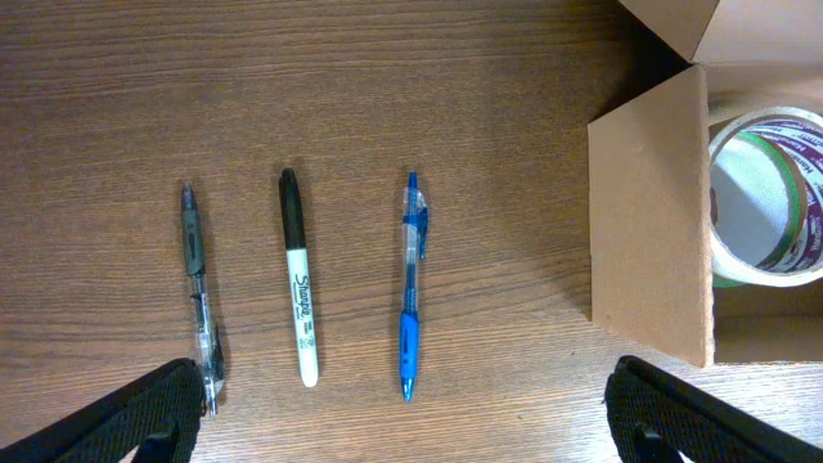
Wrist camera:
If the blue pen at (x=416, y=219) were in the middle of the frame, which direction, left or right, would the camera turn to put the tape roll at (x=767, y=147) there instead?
Right
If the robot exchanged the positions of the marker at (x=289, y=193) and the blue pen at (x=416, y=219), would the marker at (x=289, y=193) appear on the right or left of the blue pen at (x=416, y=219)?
Right
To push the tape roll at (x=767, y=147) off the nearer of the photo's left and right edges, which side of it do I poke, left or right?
Left
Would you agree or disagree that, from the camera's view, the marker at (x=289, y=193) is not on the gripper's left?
Disagree
